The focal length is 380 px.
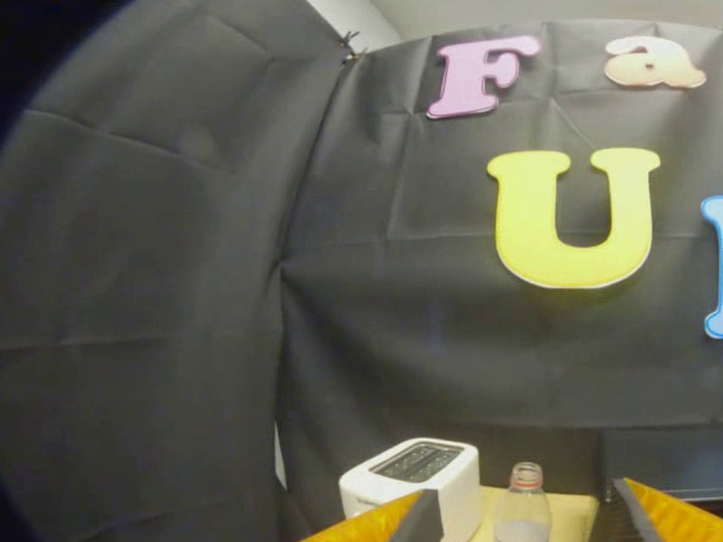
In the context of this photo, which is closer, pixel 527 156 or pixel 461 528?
pixel 461 528

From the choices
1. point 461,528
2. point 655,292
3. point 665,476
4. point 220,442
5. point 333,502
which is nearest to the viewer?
point 665,476

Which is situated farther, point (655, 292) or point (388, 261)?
point (388, 261)

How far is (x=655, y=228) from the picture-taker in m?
0.542

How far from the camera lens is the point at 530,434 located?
1.921 feet

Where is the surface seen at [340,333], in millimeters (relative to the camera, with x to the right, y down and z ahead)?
(-51, 155, 846)

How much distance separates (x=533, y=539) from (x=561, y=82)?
1025mm

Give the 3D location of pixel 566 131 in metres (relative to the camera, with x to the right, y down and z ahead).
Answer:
(0.409, -0.372, 0.693)

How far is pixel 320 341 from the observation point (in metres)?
0.863

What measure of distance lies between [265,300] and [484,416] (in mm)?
558

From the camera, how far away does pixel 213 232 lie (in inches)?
30.63

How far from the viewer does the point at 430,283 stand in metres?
0.754

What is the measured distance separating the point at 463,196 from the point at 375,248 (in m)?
0.230

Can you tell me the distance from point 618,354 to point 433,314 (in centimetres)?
37.3

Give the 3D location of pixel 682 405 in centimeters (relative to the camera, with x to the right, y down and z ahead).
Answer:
(54.6, 26.4, 43.7)

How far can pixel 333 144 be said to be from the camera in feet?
3.305

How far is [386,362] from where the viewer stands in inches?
30.55

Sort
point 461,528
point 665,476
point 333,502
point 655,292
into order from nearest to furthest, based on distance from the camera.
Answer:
point 665,476, point 461,528, point 655,292, point 333,502

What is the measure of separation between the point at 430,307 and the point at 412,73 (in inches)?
31.64

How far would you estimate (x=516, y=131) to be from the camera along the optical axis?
75.7 cm

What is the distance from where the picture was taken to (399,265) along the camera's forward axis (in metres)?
0.803

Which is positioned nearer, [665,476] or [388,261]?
[665,476]

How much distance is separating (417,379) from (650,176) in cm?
67.5
